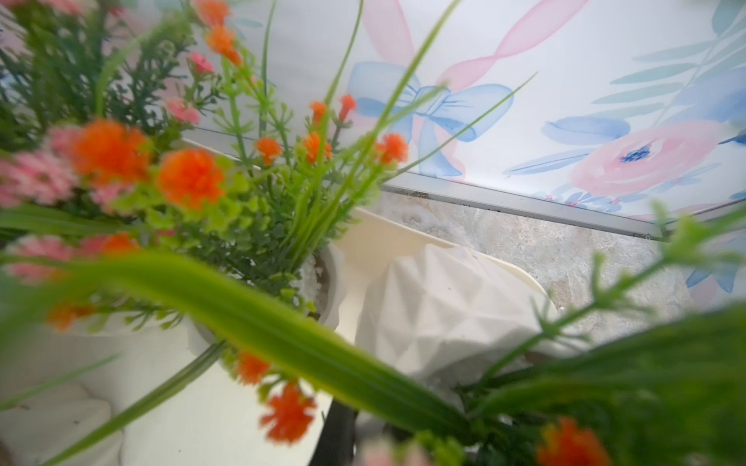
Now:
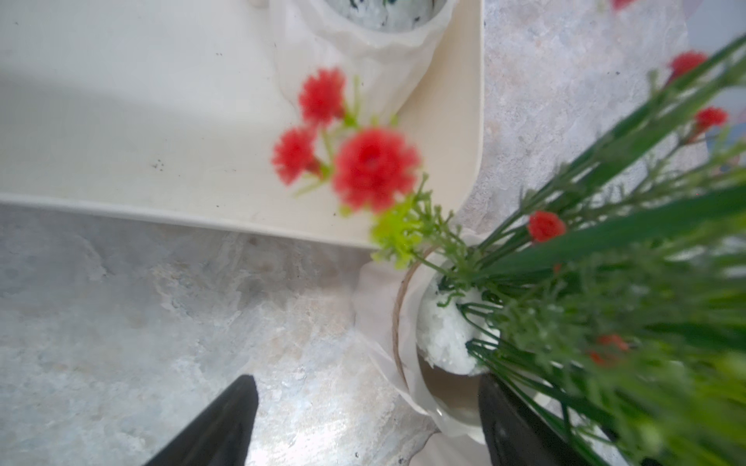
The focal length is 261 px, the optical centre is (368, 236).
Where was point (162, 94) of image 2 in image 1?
out of view
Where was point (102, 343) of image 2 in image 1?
out of view
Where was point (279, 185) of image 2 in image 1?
out of view
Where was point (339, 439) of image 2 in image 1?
out of view
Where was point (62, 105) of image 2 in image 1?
out of view
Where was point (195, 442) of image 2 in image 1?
on the gripper
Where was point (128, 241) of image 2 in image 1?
out of view
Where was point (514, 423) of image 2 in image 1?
on the gripper
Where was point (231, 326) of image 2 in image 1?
out of view
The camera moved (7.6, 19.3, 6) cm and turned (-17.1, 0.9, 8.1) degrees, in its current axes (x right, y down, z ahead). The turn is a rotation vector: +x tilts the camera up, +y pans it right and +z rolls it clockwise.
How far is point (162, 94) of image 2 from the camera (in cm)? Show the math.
In image 1: out of view, so can't triangulate
Depth: about 15.3 cm
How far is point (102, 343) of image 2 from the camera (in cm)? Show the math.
In image 1: out of view, so can't triangulate
Depth: about 14.0 cm
